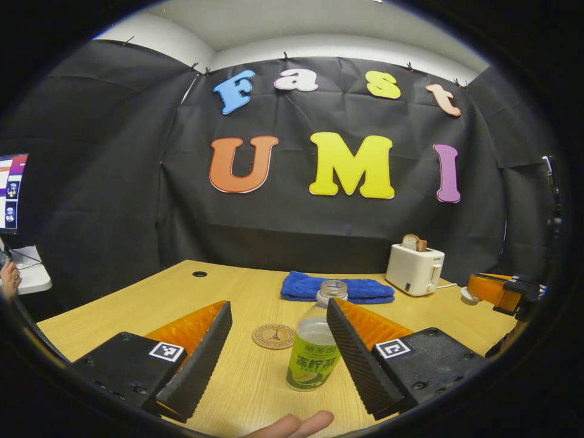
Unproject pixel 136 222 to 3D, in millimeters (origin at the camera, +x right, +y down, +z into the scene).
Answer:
(-656, 12, 632)

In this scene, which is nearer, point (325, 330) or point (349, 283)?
point (325, 330)

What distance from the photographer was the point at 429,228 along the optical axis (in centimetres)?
66.6

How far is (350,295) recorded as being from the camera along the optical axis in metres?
0.463

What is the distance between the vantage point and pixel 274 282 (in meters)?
0.580

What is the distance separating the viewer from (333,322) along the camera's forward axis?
12.3cm

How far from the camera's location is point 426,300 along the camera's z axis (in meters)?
0.428

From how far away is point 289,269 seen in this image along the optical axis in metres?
0.698

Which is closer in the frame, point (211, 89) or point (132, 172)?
point (132, 172)

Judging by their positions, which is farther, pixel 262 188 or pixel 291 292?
pixel 262 188

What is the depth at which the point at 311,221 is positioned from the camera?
27.09 inches

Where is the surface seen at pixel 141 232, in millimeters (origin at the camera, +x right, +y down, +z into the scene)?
(-647, 61, 654)

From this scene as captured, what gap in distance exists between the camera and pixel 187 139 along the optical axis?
74.5cm

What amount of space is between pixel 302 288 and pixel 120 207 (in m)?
0.774

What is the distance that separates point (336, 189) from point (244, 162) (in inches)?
14.69

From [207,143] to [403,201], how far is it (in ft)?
2.841

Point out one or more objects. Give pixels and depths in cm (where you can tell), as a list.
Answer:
- white toaster [413,271]: 47.3 cm
- uncapped clear bottle [311,355]
- wooden table [161,298]: 36.3 cm
- folded blue towel [369,291]: 46.1 cm
- round coaster [274,336]: 29.9 cm
- monitor [4,192]

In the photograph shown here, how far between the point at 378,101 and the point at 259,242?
2.958ft
